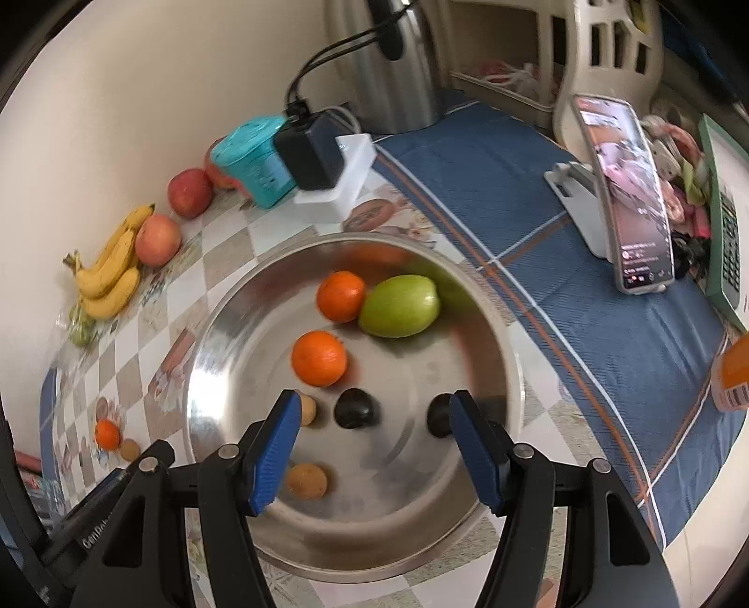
Let me know whether the orange seen at (318, 355) exceeds 1 centimetre in width.
=> yes
What distance is the dark fruit seen at (355, 410) from the camera at? Use cm. No need to be exact.
=> ~16 centimetres
How wide should I open the fingers to get around the dark fruit seen at (355, 410)? Use cm. No need to be exact.
=> ~3 centimetres
what depth is the orange seen at (318, 355) at
Use cm. No need to be exact.
=> ~17 centimetres
At what distance from the camera does the metal bowl appear? Use cm. No need to be exact.
=> ~15 centimetres
